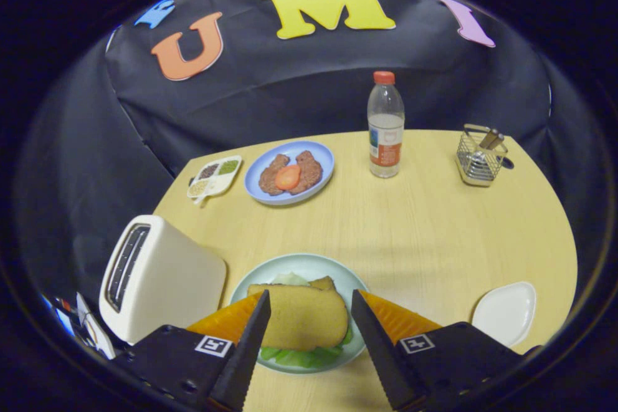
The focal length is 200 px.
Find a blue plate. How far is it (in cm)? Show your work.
Pixel: (294, 148)
Opposite edges: (245, 188), (333, 158)
Size in pixels = sqrt((333 - 245)^2 + (188 - 158)^2) = 93 px
Real size: about 21.3 cm
Distance from the camera = focal length * real size / size in pixels = 200 * 21.3 / 93 = 45.8 cm
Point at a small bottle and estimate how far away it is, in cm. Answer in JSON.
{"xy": [385, 104], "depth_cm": 26.0}
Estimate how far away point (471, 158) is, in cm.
29.4
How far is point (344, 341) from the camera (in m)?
0.193
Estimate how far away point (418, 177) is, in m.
0.376
